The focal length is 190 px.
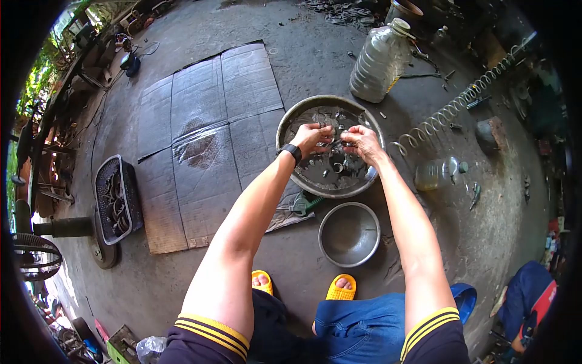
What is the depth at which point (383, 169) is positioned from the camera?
0.371m

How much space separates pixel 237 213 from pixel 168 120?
2.075 ft

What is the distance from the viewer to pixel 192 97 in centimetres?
61.0

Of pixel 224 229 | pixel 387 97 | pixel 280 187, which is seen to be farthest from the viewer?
pixel 387 97

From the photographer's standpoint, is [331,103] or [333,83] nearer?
[331,103]

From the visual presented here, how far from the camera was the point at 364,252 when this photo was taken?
1.710 feet

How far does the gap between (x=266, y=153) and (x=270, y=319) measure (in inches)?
18.71

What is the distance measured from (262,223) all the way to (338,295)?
1.390 ft

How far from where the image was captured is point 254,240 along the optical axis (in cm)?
25.4

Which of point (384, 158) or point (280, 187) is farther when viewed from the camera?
point (384, 158)

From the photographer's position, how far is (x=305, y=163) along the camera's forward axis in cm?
54.4

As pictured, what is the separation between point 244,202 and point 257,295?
157mm

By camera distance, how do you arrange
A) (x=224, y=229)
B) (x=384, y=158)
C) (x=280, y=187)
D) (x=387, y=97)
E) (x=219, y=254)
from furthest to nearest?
(x=387, y=97) > (x=384, y=158) > (x=280, y=187) > (x=224, y=229) > (x=219, y=254)

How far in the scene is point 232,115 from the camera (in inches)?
23.81

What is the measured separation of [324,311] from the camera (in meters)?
0.442

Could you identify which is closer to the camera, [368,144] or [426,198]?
[368,144]

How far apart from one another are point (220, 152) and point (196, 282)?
18.96 inches

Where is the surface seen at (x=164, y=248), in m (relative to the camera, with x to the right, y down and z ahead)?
(-0.474, 0.239, 0.536)

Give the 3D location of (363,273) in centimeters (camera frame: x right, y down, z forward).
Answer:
(23.6, 30.5, 54.3)

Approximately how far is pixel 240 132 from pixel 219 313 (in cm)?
55.3

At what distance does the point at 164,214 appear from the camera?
0.559m

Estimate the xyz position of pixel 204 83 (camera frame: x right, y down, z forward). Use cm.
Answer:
(-36.1, -41.0, 62.0)

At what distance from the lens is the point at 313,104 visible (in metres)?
0.551
